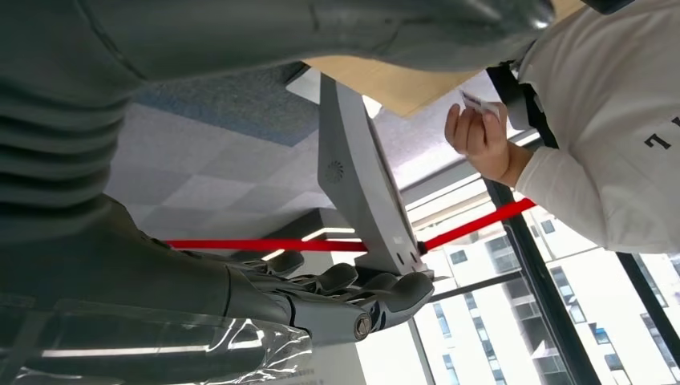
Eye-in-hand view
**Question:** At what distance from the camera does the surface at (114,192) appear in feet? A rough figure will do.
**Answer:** 7 ft

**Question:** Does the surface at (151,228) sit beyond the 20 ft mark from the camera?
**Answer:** Nope

